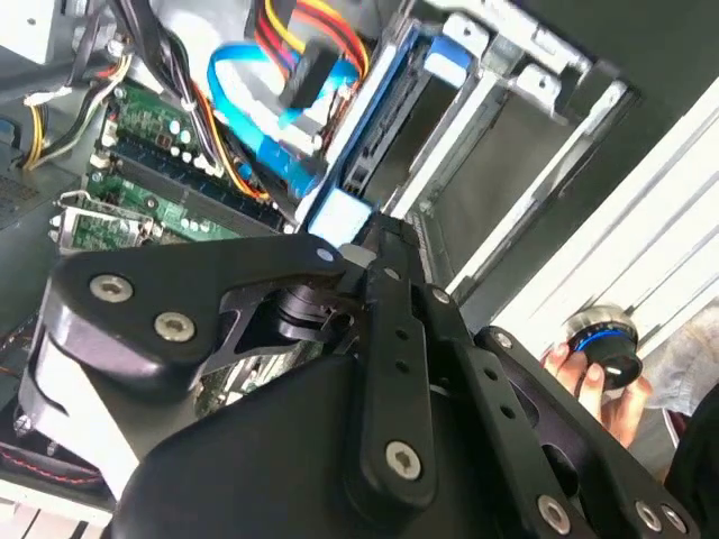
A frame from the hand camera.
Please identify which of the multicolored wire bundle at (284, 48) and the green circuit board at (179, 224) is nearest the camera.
the multicolored wire bundle
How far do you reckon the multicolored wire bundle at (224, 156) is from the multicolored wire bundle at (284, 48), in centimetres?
12.5 cm
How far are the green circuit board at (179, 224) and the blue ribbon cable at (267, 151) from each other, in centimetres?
23.5 cm
